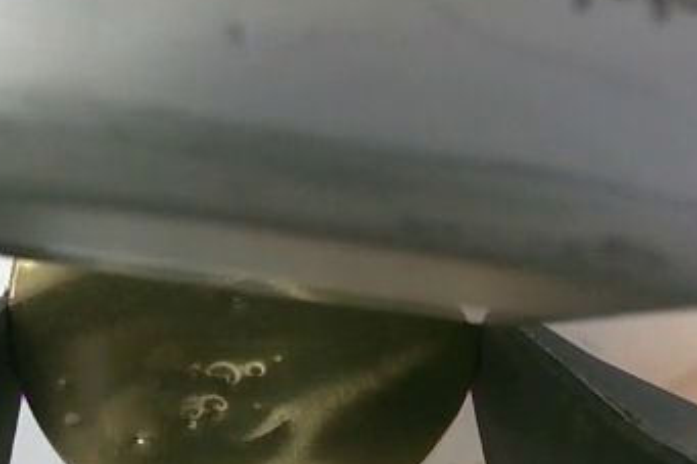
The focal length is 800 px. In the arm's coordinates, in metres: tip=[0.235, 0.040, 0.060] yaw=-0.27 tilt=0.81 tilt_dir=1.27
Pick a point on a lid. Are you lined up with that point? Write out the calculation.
Lid: at (242, 430)
Where the gripper would land if lowered vertically: (247, 327)
Error right in the image ≈ -0.002 m
Error up in the image ≈ -0.016 m
Image right, in the arm's axes = (cos(yaw), sin(yaw)) = (cos(-0.27), sin(-0.27)) = (0.964, -0.267)
Image up, in the arm's axes = (-sin(yaw), cos(yaw)) = (0.267, 0.964)
Move = error right · image right + error up · image up = -0.002 · (0.964, -0.267) + (-0.016) · (0.267, 0.964) = (-0.006, -0.015) m
Target = tip + move = (0.235, 0.040) + (-0.006, -0.015) = (0.229, 0.025) m
Distance to move = √((-0.006)² + (-0.015)²) = 0.016 m
Lined up (within 0.02 m)? 0.016 < 0.02, so yes
